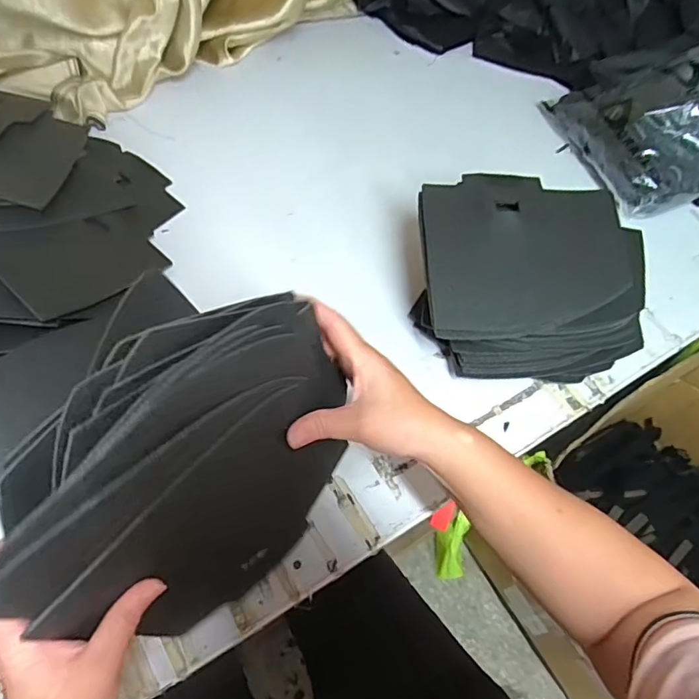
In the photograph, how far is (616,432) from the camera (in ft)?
4.17

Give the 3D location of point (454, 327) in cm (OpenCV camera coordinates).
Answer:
(10.8, -2.1, 54.0)

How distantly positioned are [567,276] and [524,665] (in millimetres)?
915

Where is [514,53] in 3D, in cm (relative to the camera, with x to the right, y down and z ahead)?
(28.5, -50.8, 94.2)

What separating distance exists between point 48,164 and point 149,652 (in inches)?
21.37

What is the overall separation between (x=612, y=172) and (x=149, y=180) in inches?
25.24

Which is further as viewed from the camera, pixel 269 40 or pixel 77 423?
pixel 269 40

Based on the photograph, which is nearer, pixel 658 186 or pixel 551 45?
pixel 658 186

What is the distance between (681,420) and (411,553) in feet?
2.33

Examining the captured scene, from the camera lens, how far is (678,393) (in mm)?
1181

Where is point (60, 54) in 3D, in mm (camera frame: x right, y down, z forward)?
(-419, -423, 776)

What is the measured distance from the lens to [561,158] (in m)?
0.80

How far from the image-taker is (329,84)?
2.813 feet

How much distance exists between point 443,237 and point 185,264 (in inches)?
12.65

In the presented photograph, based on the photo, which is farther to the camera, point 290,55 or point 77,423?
point 290,55

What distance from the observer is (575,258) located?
57.3 centimetres

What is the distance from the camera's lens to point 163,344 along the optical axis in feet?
1.01

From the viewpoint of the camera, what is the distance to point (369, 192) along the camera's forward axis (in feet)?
2.40

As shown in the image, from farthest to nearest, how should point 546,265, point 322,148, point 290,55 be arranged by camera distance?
point 290,55, point 322,148, point 546,265

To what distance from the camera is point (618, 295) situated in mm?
559

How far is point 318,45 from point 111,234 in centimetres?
52.5

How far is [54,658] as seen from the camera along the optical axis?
28.7 centimetres

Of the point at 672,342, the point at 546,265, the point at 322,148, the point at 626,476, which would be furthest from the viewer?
the point at 626,476
